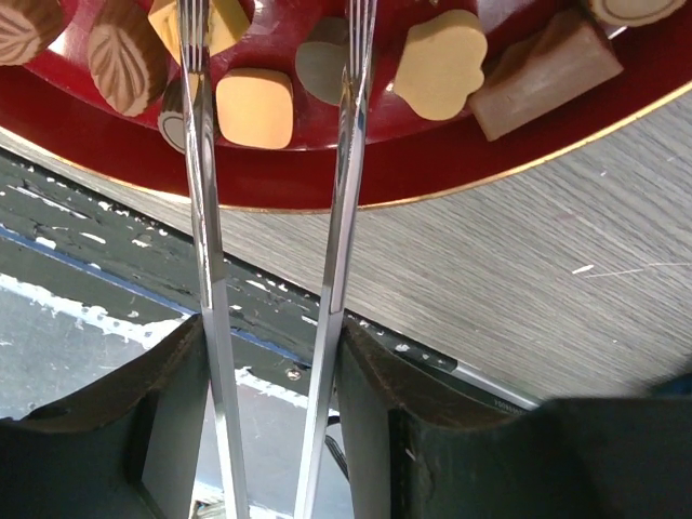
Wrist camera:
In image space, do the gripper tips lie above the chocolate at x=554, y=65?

no

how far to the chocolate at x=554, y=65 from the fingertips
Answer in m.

0.106

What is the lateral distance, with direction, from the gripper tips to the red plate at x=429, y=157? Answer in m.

right by 0.054

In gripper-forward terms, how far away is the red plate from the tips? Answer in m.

0.047

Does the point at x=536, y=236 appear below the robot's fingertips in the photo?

no

